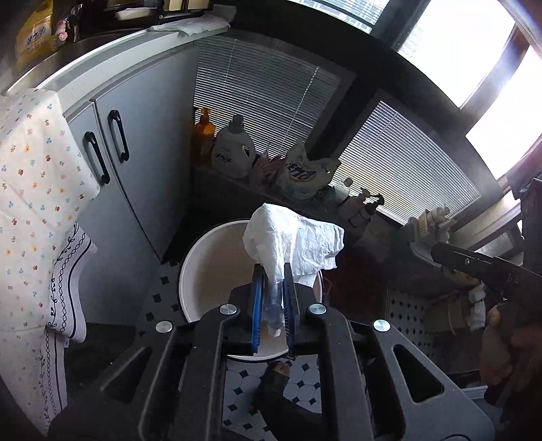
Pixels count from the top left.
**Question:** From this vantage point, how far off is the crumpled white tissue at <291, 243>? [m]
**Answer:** 0.134 m

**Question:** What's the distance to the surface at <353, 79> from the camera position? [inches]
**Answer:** 18.7 in

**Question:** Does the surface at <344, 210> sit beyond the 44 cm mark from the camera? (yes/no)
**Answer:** yes

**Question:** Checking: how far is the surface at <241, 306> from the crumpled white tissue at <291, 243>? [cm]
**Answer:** 6.1 cm

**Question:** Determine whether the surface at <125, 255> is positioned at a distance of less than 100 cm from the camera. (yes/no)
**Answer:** yes

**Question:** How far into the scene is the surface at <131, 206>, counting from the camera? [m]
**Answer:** 0.440 m

